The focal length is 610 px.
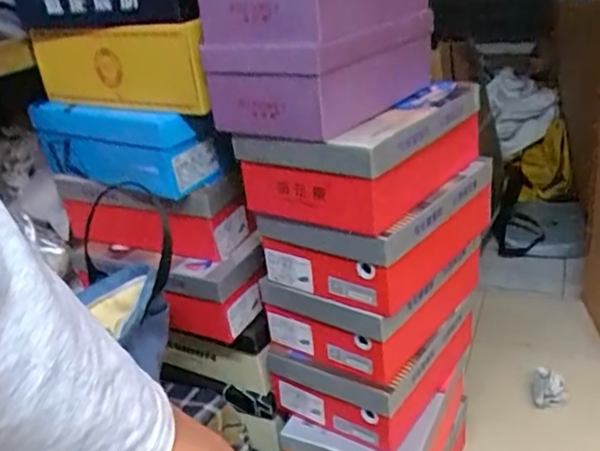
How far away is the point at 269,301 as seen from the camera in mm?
887

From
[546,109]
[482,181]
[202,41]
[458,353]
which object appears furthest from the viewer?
[546,109]

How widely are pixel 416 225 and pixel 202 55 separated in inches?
13.42

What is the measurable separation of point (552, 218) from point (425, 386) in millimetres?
885

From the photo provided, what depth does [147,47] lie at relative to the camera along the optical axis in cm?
79.5

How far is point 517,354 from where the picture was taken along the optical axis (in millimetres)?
1203

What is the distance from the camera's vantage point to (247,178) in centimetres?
80.8

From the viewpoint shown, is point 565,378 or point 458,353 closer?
point 458,353

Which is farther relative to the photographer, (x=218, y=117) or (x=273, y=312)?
(x=273, y=312)

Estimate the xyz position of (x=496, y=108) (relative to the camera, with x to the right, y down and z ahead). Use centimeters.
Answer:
(55.8, -33.4, 172.5)

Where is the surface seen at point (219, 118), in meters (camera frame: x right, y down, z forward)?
(-0.103, -0.138, 0.781)

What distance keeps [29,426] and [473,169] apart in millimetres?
680

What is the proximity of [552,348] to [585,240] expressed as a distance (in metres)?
0.438

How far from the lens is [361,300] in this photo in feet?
2.524

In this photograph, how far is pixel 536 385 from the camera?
1.174 meters

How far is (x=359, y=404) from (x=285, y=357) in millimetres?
134

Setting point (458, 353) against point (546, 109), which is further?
point (546, 109)

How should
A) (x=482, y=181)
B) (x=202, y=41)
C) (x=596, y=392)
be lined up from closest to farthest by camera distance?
(x=202, y=41) < (x=482, y=181) < (x=596, y=392)

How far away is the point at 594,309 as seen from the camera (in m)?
1.518

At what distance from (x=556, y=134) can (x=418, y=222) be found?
1.053 metres

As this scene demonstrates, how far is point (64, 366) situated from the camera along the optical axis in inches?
11.36

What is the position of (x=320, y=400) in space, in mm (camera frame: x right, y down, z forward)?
(30, 254, 879)

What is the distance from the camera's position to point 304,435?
0.901 meters
